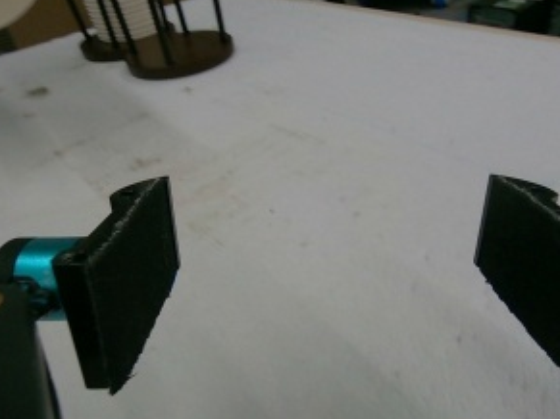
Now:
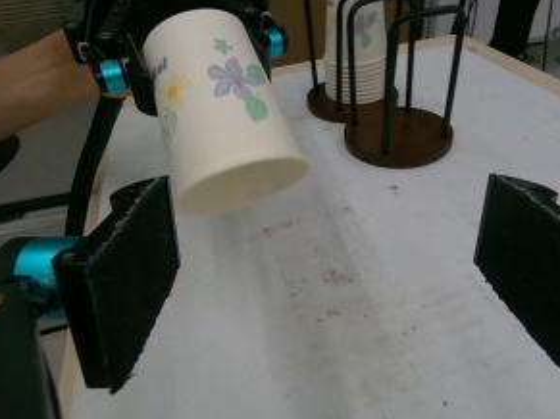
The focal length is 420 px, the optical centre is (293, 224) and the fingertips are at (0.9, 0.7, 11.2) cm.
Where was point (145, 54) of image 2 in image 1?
out of view
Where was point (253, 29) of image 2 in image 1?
out of view
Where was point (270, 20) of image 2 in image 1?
out of view
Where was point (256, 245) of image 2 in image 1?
[49, 166]
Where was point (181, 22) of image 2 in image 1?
out of view
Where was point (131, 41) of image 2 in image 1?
out of view
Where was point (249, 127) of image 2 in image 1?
out of view
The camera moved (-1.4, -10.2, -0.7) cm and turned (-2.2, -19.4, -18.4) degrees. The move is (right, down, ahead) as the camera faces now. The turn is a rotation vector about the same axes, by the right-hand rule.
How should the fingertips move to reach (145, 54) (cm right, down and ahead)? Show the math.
Same point in image 1: out of view, so can't triangulate
Depth ≈ 21.2 cm
Right of the camera = (x - centre x) · depth / focal length = (145 - 293) · 21.2 / 420 = -7.5 cm
Down from the camera = (y - centre y) · depth / focal length = (54 - 224) · 21.2 / 420 = -8.6 cm
From the fingertips = (right, down, depth) - fingertips = (-7.5, -8.6, 21.2) - (0.9, 0.7, 11.2) = (-8.4, -9.3, 10.0) cm
Between the fingers? no
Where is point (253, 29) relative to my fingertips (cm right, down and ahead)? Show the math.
Same point in image 1: out of view, so can't triangulate
Depth ≈ 24.0 cm
Right of the camera = (x - centre x) · depth / focal length = (253 - 293) · 24.0 / 420 = -2.3 cm
Down from the camera = (y - centre y) · depth / focal length = (29 - 224) · 24.0 / 420 = -11.1 cm
From the fingertips = (right, down, depth) - fingertips = (-2.3, -11.1, 24.0) - (0.9, 0.7, 11.2) = (-3.2, -11.8, 12.8) cm
Between the fingers? no
